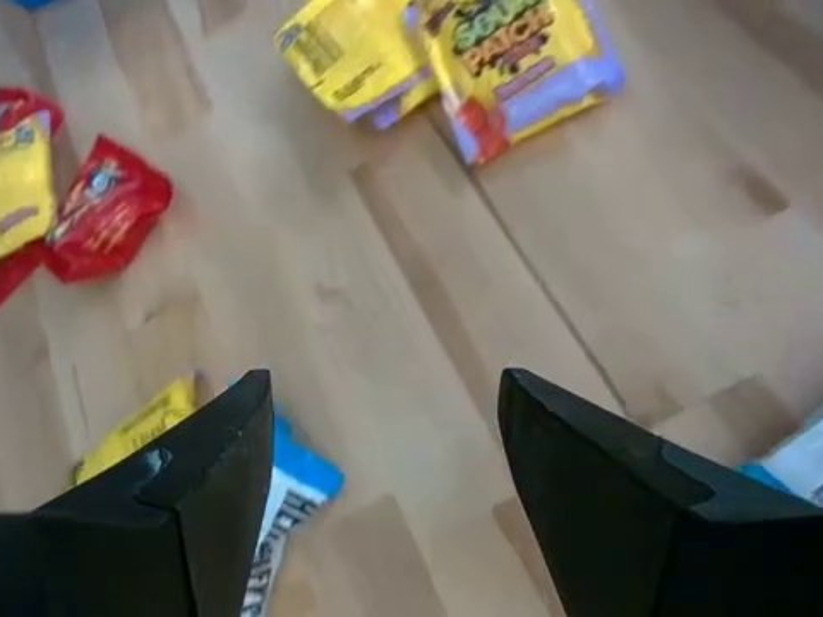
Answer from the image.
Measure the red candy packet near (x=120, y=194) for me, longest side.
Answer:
0.073 metres or so.
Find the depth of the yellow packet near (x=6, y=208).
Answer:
0.285 metres or so.
